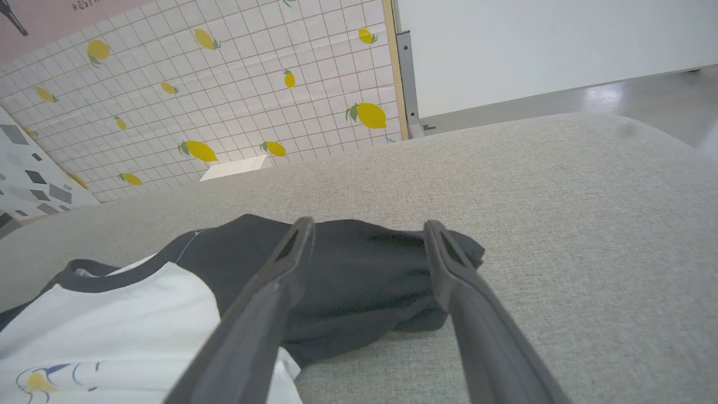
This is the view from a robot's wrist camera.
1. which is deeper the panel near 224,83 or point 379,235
The panel near 224,83 sits farther back.
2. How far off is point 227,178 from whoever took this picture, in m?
Estimated at 0.397 metres.
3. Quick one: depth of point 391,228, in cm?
24.2 centimetres.
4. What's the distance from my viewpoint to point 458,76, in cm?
I'd say 95.1 centimetres.
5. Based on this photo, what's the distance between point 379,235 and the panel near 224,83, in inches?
About 31.7 inches.
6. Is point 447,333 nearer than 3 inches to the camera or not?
No
